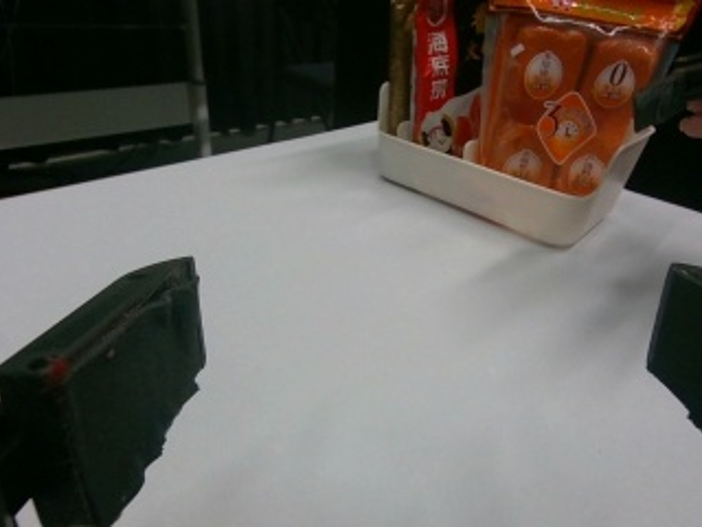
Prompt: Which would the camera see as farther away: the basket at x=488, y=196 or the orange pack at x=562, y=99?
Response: basket

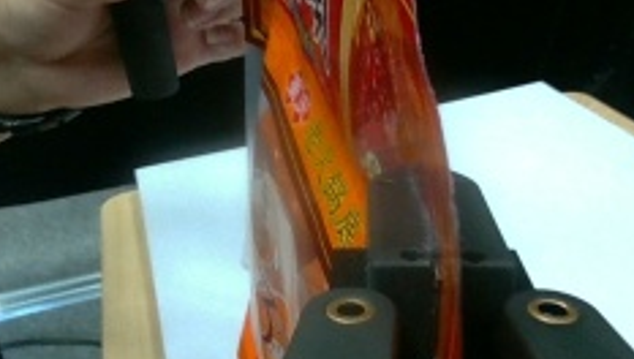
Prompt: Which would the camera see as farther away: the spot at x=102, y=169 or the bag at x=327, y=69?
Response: spot at x=102, y=169

